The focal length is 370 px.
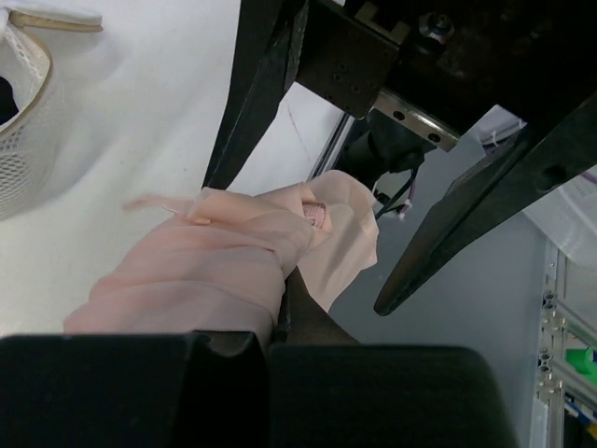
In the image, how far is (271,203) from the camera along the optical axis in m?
0.136

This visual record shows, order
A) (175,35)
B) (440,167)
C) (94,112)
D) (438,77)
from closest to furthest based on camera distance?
1. (438,77)
2. (94,112)
3. (175,35)
4. (440,167)

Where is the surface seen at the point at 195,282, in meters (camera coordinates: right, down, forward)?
(-0.028, 0.015, 0.101)

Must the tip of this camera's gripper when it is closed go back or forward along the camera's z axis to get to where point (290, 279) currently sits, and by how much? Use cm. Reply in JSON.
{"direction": "back", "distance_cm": 2.7}

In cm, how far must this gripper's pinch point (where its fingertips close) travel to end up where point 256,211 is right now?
3.0

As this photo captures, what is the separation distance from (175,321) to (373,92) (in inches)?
5.02

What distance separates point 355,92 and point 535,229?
748mm

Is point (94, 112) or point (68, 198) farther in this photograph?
point (94, 112)

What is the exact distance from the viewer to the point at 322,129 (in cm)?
55.1

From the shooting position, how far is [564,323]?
27.31 inches

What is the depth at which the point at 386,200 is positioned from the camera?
556 millimetres

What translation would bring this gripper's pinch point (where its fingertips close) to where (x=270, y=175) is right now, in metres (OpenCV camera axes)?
(-0.030, -0.086, 0.337)

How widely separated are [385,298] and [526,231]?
0.724m

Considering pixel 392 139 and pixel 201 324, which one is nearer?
pixel 201 324

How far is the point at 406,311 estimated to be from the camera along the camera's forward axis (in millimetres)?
531

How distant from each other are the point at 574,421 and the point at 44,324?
83.1cm

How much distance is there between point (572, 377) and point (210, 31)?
83.4cm

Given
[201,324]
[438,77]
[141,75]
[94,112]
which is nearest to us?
[201,324]

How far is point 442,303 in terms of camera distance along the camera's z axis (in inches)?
22.43

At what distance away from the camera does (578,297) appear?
0.758 metres

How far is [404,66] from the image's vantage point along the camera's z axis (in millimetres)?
157

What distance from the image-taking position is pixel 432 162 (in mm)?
649

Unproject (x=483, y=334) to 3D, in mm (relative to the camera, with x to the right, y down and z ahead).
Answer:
(305, 177, 593)

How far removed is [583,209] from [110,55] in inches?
30.68

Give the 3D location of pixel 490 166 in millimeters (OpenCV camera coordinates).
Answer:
(67, -21, 126)

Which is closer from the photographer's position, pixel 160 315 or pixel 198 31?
pixel 160 315

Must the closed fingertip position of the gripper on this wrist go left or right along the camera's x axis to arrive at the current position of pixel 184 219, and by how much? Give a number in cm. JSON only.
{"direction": "left", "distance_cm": 3.6}
